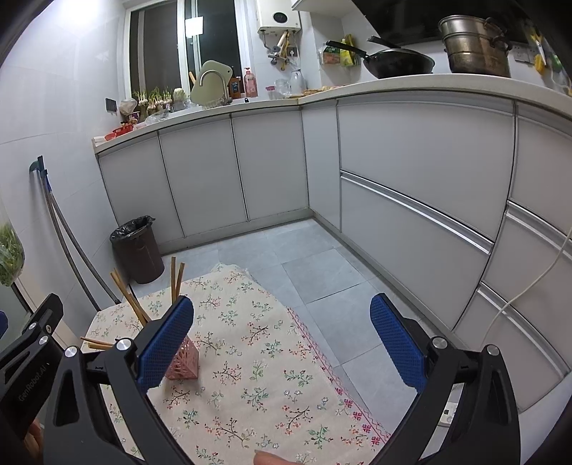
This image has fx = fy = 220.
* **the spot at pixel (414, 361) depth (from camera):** 63 millimeters.
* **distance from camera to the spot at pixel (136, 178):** 992 millimeters.
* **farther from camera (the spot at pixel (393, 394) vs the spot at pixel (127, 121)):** The spot at pixel (127, 121).
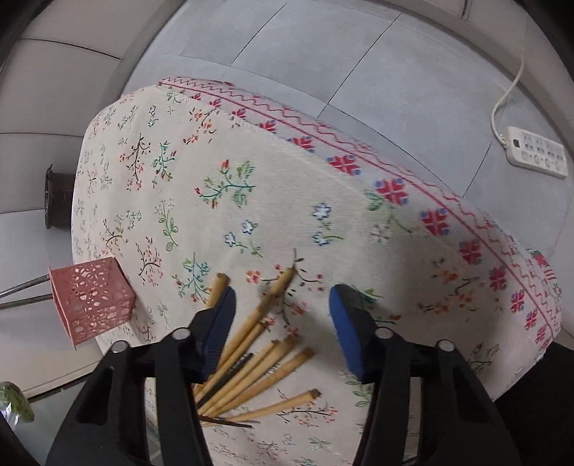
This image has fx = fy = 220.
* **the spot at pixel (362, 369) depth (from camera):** 65 millimeters.
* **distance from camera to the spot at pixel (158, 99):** 165 millimeters.
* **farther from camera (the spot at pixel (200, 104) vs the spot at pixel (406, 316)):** The spot at pixel (200, 104).
